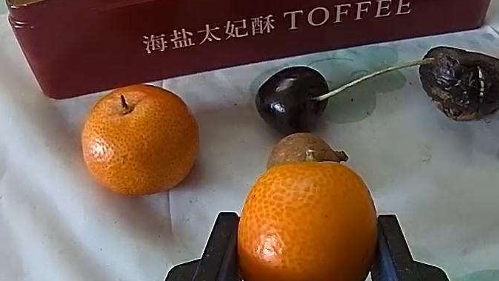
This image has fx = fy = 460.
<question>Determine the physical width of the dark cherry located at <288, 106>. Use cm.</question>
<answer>Best guess: 2.7 cm.</answer>
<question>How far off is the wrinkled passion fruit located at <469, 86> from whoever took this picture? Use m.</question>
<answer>0.164 m, roughly.</answer>
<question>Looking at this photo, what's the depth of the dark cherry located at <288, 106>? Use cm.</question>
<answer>It's 16.4 cm away.</answer>
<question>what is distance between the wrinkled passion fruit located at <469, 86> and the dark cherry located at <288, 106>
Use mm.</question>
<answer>Around 68 mm.</answer>
